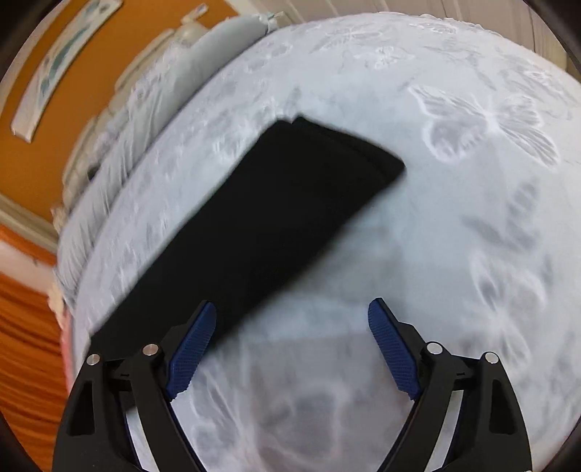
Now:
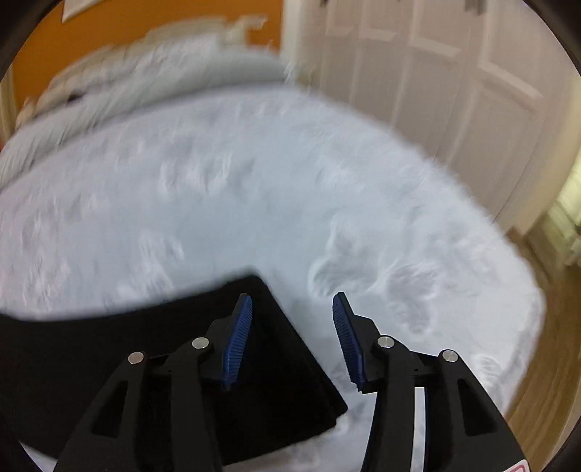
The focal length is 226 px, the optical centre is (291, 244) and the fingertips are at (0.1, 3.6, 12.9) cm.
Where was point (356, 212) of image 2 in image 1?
[426, 77]
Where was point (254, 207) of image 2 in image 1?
[329, 116]
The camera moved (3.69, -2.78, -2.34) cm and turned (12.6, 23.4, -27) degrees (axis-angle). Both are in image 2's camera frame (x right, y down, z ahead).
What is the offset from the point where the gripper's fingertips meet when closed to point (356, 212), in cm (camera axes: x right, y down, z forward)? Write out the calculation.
Match in image 1: (426, 77)
Lens distortion: too large to triangulate
Estimated depth ≈ 24.5 cm
Right of the camera ≈ 7.2 cm
Down from the camera ≈ -3.6 cm
From the fingertips = (right, down, depth) − fingertips = (7.2, -3.6, 24.5) − (0.1, 3.6, 12.9) = (7.1, -7.2, 11.6) cm
If I closed now, would that point be between the fingertips? no
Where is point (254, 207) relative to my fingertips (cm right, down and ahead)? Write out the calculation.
Match in image 1: (329, 116)
Lens distortion: too large to triangulate
Estimated depth ≈ 24.0 cm
Right of the camera = (x − centre x) × depth ÷ focal length = (254 − 291) × 24.0 ÷ 226 = -3.9 cm
Down from the camera = (y − centre y) × depth ÷ focal length = (207 − 244) × 24.0 ÷ 226 = -3.9 cm
From the fingertips = (right, down, depth) − fingertips = (-3.9, -3.9, 24.0) − (0.1, 3.6, 12.9) = (-4.0, -7.5, 11.1) cm
If I closed now, would that point be between the fingertips? no
